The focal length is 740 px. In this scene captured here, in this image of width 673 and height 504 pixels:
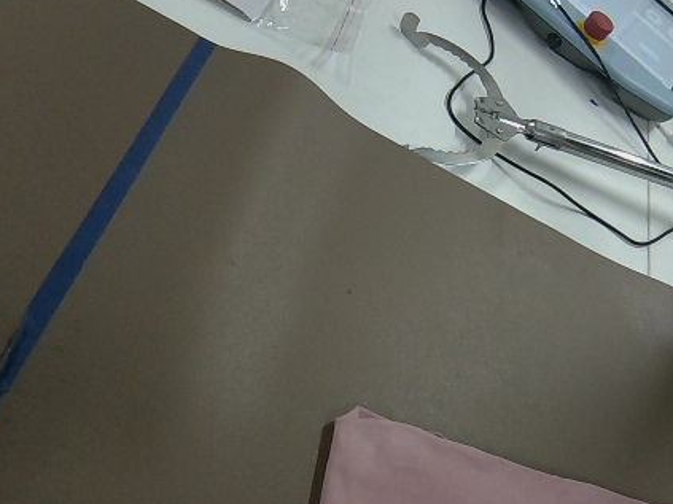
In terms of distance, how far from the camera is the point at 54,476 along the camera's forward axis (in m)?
0.28

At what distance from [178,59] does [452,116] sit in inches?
12.05

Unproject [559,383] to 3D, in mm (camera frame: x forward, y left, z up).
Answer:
(400, -124, -73)

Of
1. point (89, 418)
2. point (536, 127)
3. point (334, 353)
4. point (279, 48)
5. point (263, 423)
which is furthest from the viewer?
point (536, 127)

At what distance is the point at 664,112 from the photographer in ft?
2.50

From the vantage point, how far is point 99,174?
354 mm

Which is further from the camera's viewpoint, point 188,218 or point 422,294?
point 422,294

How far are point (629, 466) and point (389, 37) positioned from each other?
0.44 m

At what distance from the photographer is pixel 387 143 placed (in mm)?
443

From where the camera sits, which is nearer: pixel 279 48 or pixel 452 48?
pixel 279 48

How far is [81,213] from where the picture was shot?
33.9 cm

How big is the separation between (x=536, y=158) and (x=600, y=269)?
23.0 centimetres

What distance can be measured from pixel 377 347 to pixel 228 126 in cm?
14.1

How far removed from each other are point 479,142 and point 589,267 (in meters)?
0.22

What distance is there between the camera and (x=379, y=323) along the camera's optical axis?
373 mm

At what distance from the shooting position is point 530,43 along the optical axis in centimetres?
76.9

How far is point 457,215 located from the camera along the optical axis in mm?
436

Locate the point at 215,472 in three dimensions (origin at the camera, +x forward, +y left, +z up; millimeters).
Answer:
(301, 49, -90)

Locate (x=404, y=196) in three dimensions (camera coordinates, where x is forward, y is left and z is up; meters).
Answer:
(0.427, -0.039, 0.032)

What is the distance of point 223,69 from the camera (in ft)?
1.38

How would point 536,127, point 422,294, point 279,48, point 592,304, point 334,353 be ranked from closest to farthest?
point 334,353 < point 422,294 < point 592,304 < point 279,48 < point 536,127

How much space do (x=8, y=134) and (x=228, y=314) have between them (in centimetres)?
12.5
